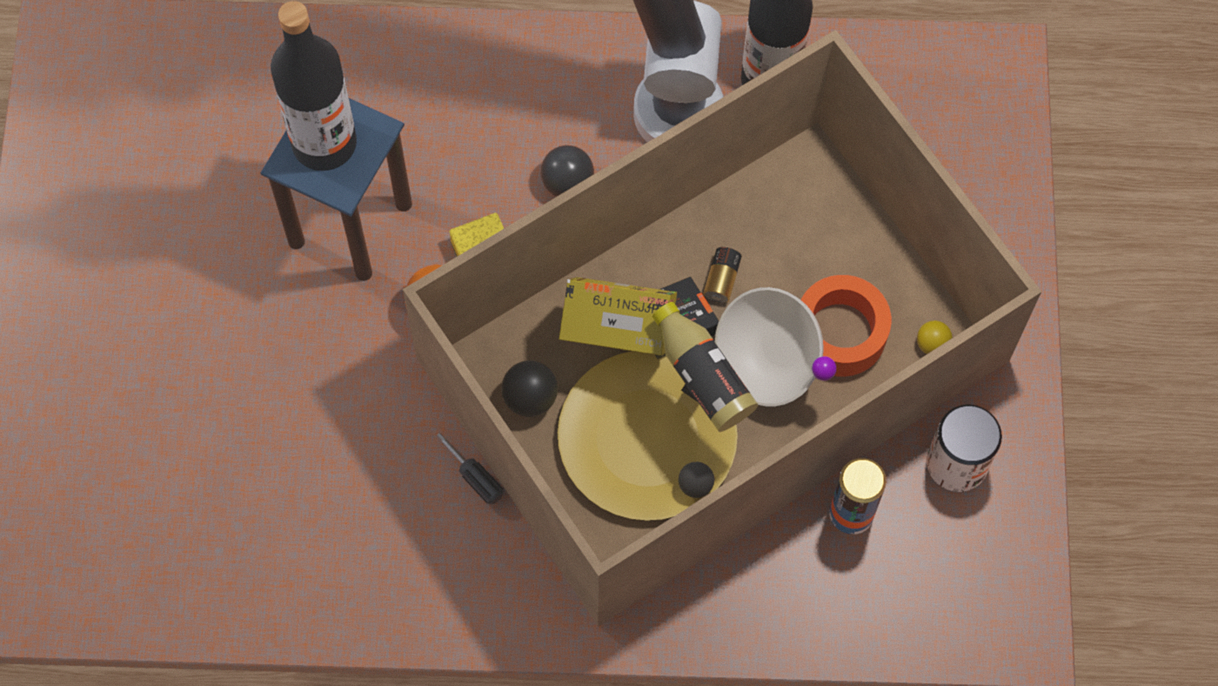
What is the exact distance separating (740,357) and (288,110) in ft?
2.07

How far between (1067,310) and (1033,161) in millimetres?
828

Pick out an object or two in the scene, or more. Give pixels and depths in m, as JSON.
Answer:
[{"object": "bottle", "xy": [704, 369], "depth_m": 2.676}, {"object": "battery", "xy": [722, 274], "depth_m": 2.871}]

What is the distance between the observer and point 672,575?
9.041 ft

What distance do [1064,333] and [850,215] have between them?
3.009ft

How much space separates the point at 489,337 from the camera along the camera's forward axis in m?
2.88

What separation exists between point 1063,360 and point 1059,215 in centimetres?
25.1

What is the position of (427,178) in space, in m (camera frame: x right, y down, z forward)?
(-0.227, -0.206, 2.955)

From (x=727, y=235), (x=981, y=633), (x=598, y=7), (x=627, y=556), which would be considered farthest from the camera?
(x=598, y=7)

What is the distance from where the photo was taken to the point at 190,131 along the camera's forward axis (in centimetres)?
297.7

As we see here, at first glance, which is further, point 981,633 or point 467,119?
point 467,119

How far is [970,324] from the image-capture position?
2.88 metres

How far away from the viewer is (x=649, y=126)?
2944 mm

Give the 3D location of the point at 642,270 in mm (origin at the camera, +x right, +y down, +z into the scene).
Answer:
(41, -89, 2908)

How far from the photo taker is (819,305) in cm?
287.0

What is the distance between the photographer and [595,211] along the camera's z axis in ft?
9.14

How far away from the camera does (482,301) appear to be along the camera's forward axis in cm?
281.1

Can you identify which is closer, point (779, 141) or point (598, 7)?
point (779, 141)
